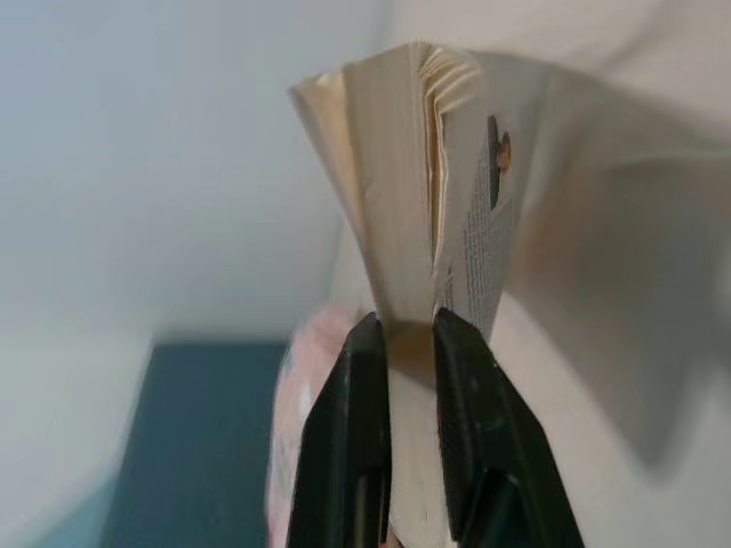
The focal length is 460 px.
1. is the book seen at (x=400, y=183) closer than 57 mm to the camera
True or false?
False
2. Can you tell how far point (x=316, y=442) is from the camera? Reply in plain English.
I'd say 70 mm.
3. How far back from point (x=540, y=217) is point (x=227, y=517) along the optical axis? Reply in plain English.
Roughly 629 mm.
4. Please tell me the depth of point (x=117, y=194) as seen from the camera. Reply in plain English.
834 mm, roughly.
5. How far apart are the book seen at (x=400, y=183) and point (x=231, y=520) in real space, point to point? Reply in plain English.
Roughly 958 mm in a straight line.
